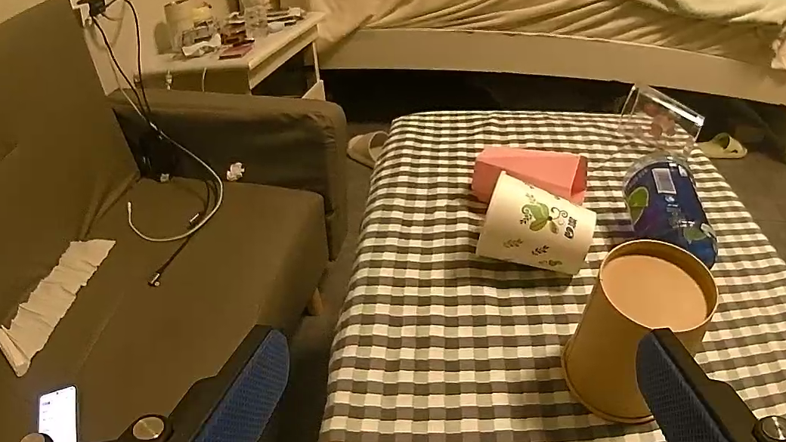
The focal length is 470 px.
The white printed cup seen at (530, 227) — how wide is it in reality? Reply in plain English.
The span of the white printed cup seen at (530, 227) from edge to edge is 0.057 m.
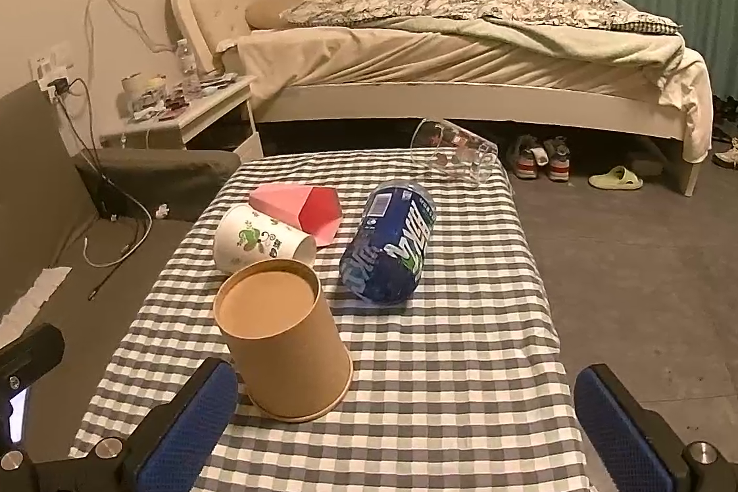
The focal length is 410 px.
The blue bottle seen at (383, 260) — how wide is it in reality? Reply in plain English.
The span of the blue bottle seen at (383, 260) from edge to edge is 0.059 m.
